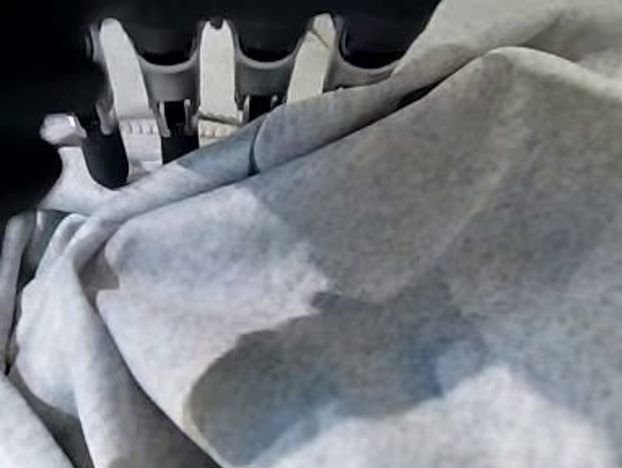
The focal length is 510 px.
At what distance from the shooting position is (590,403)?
0.388 ft

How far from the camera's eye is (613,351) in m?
0.12

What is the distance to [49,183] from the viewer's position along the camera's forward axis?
58mm

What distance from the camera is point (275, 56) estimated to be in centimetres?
11.6

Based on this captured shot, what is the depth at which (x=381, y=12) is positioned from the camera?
0.294 feet

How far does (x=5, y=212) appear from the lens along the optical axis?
0.05 metres

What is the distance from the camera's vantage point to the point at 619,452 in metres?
0.11

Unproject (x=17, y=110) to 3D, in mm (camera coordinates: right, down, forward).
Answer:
(-31, -13, 51)

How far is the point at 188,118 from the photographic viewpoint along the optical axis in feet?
0.44

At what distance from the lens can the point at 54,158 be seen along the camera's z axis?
59 millimetres
